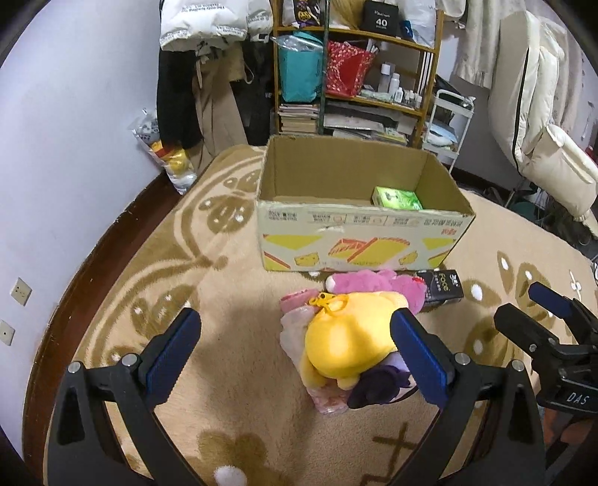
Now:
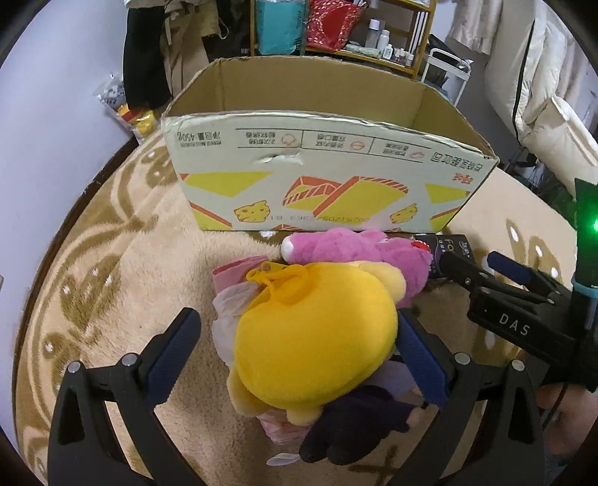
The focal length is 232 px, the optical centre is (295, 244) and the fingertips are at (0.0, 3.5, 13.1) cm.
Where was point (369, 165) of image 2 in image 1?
[384, 231]
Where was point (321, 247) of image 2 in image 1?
[353, 283]
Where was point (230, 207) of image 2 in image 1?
[292, 256]
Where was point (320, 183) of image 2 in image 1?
[353, 242]
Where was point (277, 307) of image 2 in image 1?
[331, 320]
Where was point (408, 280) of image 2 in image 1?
[410, 303]
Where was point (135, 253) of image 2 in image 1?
[211, 285]
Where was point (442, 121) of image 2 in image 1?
[438, 186]
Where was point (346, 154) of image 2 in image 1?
[370, 226]
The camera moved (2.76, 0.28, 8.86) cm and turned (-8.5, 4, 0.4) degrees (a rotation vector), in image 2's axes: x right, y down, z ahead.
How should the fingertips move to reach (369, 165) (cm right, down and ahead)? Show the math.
Match in image 1: (384, 231)
Lens distortion: too large to triangulate
Estimated depth ~ 13.5 cm
Right of the camera ~ 4.6 cm
Down from the camera ~ -4.9 cm
From the fingertips = (right, down, depth) - fingertips = (4.6, -4.9, 13.5) - (0.0, 3.5, 13.1) = (4.6, -8.4, 0.4) cm
Between the fingers? no
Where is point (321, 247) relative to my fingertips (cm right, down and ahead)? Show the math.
Match in image 1: (353, 283)
Lens distortion: too large to triangulate
Estimated depth ~ 15.7 cm
Right of the camera = (x - centre x) * depth / focal length = (321 - 295) * 15.7 / 232 = 1.8 cm
Down from the camera = (y - centre y) * depth / focal length = (247 - 244) * 15.7 / 232 = 0.2 cm
From the fingertips = (right, down, depth) - fingertips = (1.8, 0.2, 15.7) - (0.0, 3.5, 13.1) = (1.8, -3.3, 2.6) cm
Between the fingers? no
